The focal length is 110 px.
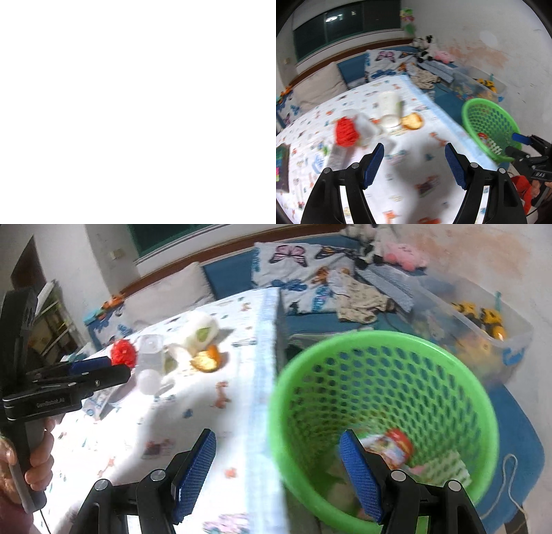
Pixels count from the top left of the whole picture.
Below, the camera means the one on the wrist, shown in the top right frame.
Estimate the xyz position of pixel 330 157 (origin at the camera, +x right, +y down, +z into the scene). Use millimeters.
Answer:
(-156, 76, 143)

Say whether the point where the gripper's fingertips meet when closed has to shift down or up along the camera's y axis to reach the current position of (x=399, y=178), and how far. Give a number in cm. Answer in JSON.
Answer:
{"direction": "down", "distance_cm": 8.7}

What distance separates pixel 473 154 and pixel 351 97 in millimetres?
469

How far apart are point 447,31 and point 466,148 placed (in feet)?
4.063

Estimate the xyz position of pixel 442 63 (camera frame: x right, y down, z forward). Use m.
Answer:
(0.302, -0.563, 0.990)

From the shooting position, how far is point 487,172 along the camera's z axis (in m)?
0.064

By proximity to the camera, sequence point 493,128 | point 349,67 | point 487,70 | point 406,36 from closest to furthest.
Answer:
point 493,128, point 487,70, point 349,67, point 406,36

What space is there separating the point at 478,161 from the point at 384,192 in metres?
0.213

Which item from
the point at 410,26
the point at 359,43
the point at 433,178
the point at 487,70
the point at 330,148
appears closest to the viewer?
the point at 330,148

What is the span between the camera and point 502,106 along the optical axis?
71.1 cm

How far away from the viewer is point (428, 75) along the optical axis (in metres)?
1.022

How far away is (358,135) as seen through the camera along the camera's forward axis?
0.180m

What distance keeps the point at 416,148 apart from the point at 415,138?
0.028m

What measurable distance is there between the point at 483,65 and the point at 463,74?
1.059 feet

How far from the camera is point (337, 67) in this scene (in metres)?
0.783

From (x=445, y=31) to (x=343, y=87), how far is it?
1267mm

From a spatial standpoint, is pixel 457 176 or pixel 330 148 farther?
pixel 330 148

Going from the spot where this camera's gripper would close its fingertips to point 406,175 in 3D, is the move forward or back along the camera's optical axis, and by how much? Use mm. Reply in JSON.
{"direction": "forward", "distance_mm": 60}

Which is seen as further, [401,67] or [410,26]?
[410,26]

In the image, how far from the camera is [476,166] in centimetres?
6.8

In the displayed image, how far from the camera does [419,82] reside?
99.4cm

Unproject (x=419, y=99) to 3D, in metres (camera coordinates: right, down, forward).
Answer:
(0.019, -0.061, 0.362)

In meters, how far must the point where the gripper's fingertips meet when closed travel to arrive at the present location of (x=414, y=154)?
0.105

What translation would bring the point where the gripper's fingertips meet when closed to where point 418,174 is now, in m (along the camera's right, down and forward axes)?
(0.009, 0.081, 0.061)

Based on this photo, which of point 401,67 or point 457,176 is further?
point 401,67

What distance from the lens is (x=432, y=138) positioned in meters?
0.252

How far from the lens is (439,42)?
1.042 m
